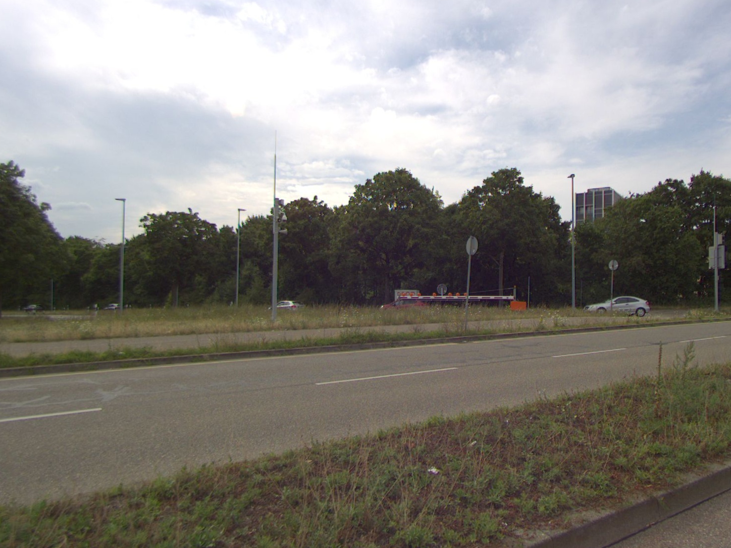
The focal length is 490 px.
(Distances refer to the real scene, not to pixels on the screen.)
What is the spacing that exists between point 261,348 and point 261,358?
1.23 metres

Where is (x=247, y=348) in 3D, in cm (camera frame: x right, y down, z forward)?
(-273, 167, 1156)

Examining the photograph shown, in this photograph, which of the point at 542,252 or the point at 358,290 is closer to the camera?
the point at 542,252

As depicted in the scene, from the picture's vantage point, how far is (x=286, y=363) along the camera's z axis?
388 inches

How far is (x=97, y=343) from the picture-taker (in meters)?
12.1

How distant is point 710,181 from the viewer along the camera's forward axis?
145 ft

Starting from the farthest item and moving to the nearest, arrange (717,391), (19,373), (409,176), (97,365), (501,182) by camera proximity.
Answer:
(409,176) > (501,182) > (97,365) > (19,373) > (717,391)

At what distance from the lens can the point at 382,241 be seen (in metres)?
41.3

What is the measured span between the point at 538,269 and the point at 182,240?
31840mm

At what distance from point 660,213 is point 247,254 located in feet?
167

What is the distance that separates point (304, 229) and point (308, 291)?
6.43 meters

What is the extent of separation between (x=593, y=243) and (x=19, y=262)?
54598mm

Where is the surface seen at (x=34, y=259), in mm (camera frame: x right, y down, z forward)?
(-32772, -1384, 50694)

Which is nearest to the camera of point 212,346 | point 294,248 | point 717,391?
point 717,391

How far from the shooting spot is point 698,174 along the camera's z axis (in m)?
44.5

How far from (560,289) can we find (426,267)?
15501 millimetres

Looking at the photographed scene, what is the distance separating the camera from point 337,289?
53.8 m

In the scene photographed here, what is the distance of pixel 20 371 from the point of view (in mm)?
9231

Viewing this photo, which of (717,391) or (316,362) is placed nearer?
(717,391)

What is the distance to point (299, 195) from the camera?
53.6 metres

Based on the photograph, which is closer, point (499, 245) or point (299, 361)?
point (299, 361)

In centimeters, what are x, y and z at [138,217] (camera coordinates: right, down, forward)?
(-1882, -458, 4193)

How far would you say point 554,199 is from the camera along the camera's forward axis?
57.0m
